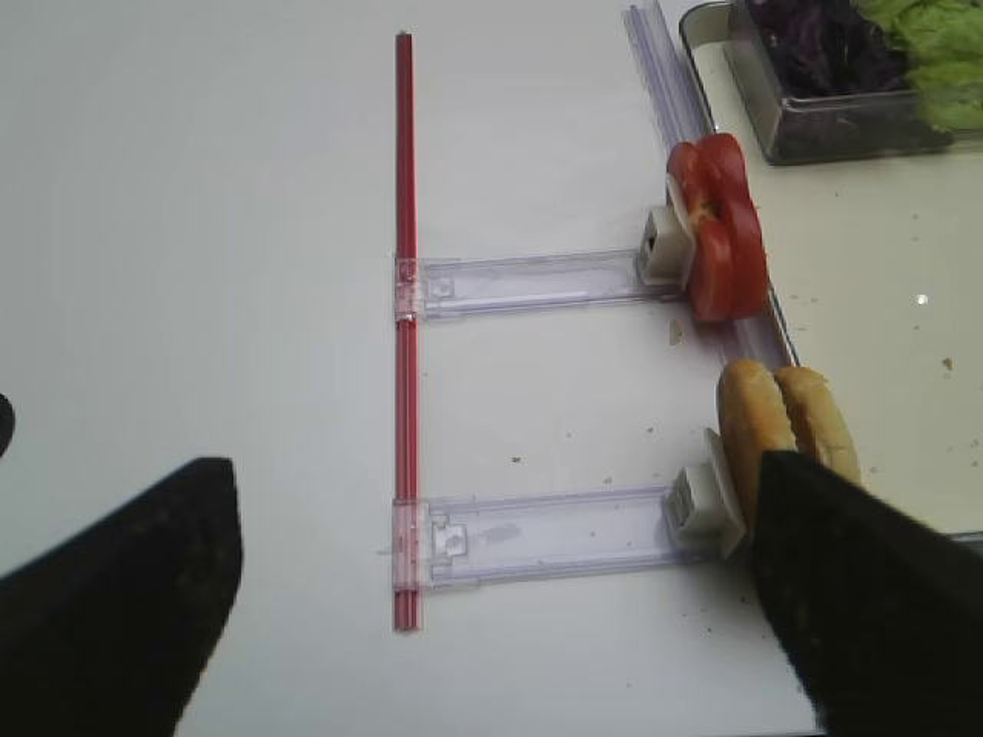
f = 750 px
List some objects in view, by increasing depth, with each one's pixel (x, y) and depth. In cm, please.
- bread bun: [819, 427]; 26.0 cm
- bread bun: [753, 418]; 26.2 cm
- red rod: [407, 614]; 31.5 cm
- clear plastic rail: [440, 544]; 33.1 cm
- red tomato: [710, 289]; 34.8 cm
- red tomato: [722, 157]; 35.5 cm
- white plastic block: [665, 249]; 37.5 cm
- metal tray: [873, 266]; 40.4 cm
- clear plastic rail: [426, 289]; 40.8 cm
- purple lettuce: [816, 48]; 47.3 cm
- clear plastic rail: [679, 115]; 47.5 cm

